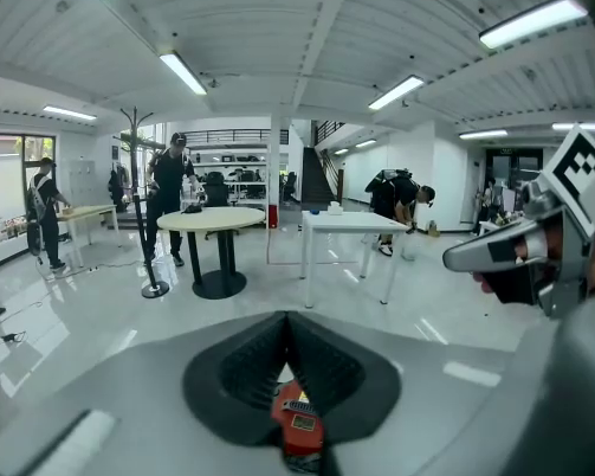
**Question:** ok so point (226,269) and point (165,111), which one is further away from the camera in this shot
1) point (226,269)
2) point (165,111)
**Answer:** 2

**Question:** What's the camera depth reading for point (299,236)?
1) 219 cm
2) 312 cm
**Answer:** 2

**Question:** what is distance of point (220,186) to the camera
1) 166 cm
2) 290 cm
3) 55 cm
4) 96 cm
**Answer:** 2

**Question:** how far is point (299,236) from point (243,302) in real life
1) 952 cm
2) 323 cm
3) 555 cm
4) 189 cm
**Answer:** 4

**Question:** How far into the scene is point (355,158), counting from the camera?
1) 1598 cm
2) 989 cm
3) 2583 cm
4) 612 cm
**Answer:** 4

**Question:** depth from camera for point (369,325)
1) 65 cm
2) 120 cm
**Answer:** 2

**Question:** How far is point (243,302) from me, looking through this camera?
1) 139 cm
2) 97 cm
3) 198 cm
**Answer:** 1

